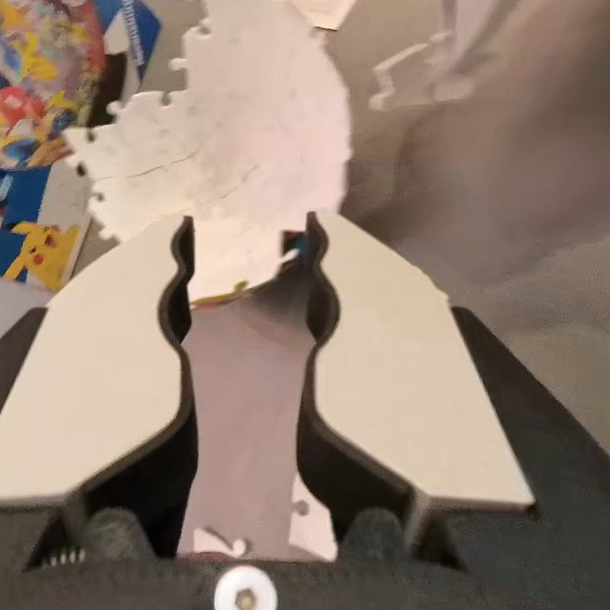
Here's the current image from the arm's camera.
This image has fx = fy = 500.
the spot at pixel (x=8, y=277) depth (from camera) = 0.250 metres
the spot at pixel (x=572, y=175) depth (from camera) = 0.199 metres
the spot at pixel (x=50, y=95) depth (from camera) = 0.247 metres
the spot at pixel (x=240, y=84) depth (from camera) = 0.207 metres
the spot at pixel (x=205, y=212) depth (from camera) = 0.228 metres
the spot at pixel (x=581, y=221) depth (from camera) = 0.195 metres
